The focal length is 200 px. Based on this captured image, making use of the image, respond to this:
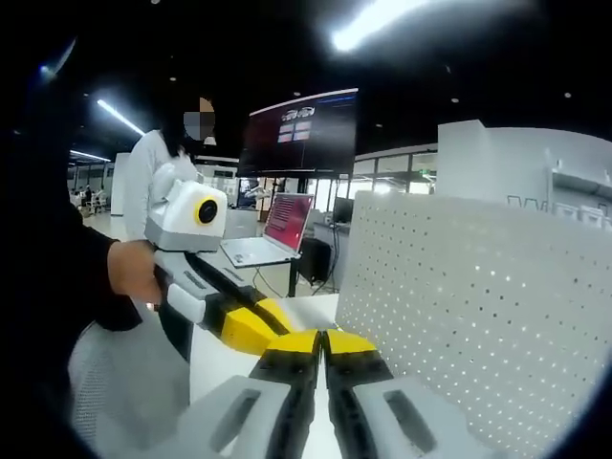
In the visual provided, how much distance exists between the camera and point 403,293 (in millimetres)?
328

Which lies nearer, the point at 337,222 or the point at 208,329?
the point at 208,329

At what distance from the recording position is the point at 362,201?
447 mm

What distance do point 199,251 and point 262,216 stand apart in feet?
15.429

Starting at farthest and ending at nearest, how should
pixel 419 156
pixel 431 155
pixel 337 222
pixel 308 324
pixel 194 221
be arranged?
pixel 419 156
pixel 431 155
pixel 337 222
pixel 308 324
pixel 194 221

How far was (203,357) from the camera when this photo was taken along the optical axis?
31.5cm

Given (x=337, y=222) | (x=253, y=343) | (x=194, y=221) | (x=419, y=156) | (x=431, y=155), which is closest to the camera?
(x=253, y=343)

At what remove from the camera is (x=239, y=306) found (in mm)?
131

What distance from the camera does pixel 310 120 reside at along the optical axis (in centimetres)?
67.9

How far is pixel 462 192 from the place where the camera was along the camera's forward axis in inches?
83.75

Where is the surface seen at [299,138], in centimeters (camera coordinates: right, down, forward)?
(-6.7, -36.8, 70.8)

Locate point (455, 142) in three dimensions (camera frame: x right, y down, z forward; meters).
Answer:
(1.941, -1.302, 2.132)

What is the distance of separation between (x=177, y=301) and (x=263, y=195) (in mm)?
4706

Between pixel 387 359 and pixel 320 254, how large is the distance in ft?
7.788

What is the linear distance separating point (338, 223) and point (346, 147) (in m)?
2.283

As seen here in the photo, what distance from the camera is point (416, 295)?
0.300 m

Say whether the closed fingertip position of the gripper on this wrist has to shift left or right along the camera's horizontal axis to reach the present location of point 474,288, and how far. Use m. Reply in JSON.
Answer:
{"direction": "right", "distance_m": 0.202}

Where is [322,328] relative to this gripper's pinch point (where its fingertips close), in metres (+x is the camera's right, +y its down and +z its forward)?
(0.003, 0.201, 0.383)

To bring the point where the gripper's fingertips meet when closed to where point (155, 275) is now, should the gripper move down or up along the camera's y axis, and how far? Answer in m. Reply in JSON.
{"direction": "up", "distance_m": 0.021}

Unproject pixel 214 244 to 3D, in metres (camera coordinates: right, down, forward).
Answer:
(-0.103, 0.010, 0.184)

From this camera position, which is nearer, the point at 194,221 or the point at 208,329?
the point at 208,329

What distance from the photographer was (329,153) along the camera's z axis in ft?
2.112

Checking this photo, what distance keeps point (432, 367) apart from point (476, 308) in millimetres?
129

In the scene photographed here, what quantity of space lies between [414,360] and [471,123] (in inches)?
120.79

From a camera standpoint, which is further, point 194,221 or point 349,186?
point 349,186

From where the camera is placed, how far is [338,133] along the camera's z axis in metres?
0.621

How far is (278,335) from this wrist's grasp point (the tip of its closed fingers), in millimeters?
44
